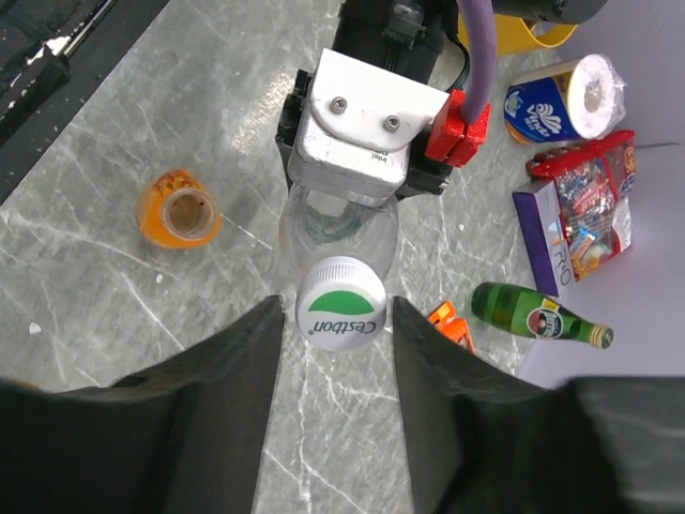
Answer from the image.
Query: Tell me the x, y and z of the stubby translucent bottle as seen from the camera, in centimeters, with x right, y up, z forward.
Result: (-0.5, 0.5, 18.4)
